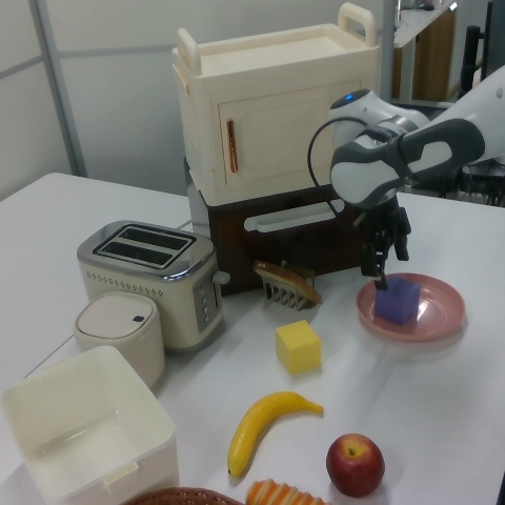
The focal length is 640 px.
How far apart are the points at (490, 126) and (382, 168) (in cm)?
15.8
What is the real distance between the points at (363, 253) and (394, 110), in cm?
25.1
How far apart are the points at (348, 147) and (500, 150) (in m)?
0.215
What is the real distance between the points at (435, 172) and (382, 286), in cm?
35.6
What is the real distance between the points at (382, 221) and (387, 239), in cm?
4.5
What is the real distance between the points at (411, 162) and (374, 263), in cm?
29.5
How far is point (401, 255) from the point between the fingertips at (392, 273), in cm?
4.5
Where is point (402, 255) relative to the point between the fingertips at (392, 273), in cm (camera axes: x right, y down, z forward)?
2.3, -3.3, 2.0
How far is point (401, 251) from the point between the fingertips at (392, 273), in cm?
4.7
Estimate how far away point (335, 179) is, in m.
0.942
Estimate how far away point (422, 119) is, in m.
0.953
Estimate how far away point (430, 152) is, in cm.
80.8
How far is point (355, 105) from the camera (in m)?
0.987
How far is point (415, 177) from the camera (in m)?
0.848
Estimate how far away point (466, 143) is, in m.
0.773
